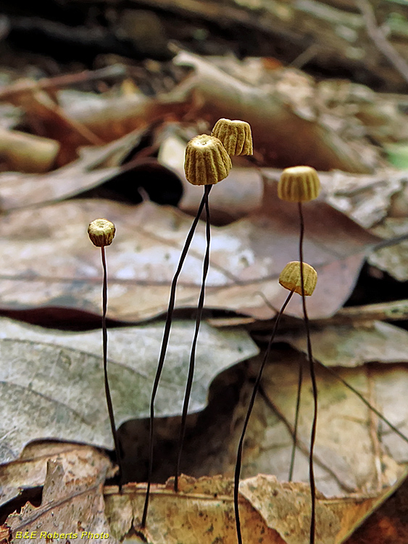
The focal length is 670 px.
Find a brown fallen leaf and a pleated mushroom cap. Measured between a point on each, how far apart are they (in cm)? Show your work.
Brown fallen leaf: pixel (267, 120), depth ≈ 16.4 cm
Pleated mushroom cap: pixel (206, 160), depth ≈ 7.7 cm
Offset in the image plane ≈ 2.9 cm
Depth offset = 16.4 - 7.7 = 8.7 cm
Straight-line distance = √(offset in the image plane² + depth offset²) = √(2.9² + 8.7²) = 9.2 cm
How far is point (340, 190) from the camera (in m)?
0.15
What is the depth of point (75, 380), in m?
0.10
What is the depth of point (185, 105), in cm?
17.9
